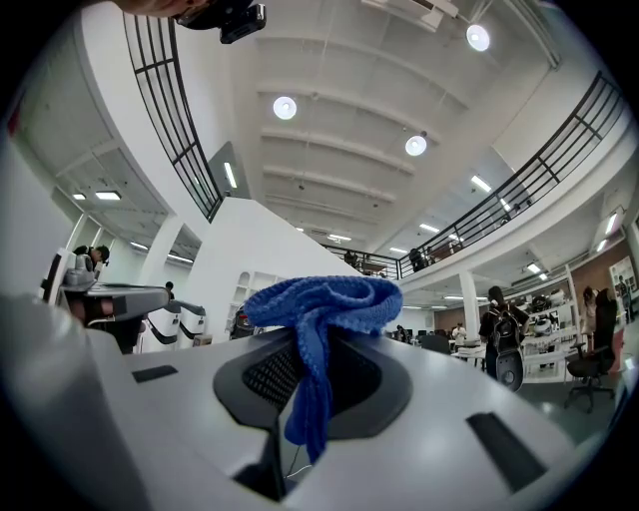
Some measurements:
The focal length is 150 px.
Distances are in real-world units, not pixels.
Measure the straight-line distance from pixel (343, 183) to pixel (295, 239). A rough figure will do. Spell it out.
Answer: Three hundred thirty-six centimetres.
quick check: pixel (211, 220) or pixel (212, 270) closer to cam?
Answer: Pixel (212, 270).
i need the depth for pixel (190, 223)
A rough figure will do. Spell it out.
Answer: Two hundred thirty-three centimetres.
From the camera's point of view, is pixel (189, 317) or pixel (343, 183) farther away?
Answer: Pixel (343, 183).
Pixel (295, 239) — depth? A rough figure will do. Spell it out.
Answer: Three hundred fifteen centimetres.
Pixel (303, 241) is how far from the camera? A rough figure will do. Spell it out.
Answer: Three hundred eighteen centimetres.
